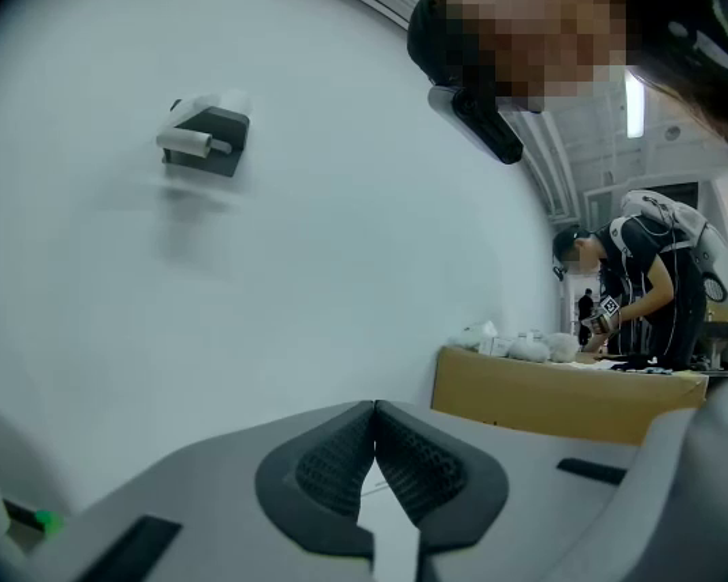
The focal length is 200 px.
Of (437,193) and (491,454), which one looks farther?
(437,193)

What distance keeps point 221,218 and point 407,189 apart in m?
0.595

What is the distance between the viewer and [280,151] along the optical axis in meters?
0.473

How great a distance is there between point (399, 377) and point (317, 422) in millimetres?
620

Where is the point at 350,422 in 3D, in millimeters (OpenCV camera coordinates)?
(-7, 60, 84)

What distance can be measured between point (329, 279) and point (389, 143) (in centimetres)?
56.3

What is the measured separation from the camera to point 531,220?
1.600m

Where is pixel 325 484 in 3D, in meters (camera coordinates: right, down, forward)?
(-0.016, 0.077, 0.062)

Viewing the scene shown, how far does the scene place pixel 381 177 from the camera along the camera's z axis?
63.9 cm

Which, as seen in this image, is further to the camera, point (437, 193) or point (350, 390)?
point (437, 193)

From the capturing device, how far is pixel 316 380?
497 millimetres

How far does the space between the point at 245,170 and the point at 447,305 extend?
31.25 inches

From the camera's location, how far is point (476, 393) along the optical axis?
56.4 cm

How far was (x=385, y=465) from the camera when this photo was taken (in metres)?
0.087

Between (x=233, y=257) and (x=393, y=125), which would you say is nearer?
(x=233, y=257)

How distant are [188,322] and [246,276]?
0.529ft

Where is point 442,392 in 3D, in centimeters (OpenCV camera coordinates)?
(29.6, 38.3, 69.1)

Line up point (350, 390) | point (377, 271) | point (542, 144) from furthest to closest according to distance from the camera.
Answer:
point (542, 144) > point (377, 271) > point (350, 390)

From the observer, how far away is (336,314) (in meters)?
0.536

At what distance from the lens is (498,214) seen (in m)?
1.124

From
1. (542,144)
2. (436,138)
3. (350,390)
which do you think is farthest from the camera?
(542,144)

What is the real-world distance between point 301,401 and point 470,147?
1.490 metres

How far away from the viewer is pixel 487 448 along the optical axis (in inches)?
2.11
